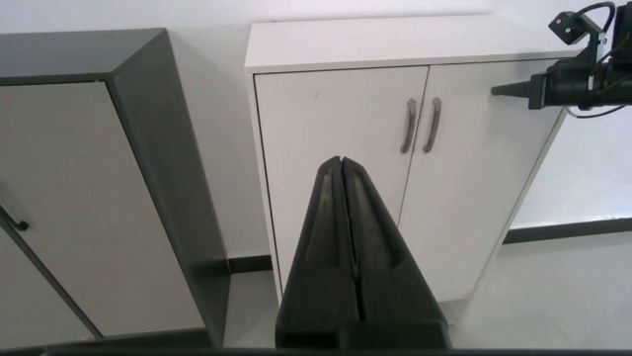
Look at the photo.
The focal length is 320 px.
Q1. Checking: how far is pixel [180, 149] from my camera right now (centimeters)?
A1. 61.4 cm

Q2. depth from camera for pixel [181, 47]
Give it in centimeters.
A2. 60.6 cm

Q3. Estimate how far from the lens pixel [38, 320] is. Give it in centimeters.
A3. 63.2 cm

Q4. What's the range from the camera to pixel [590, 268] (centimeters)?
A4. 97.2 cm

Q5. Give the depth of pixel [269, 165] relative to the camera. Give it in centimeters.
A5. 47.7 cm

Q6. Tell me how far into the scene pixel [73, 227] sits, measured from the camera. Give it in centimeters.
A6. 50.8 cm

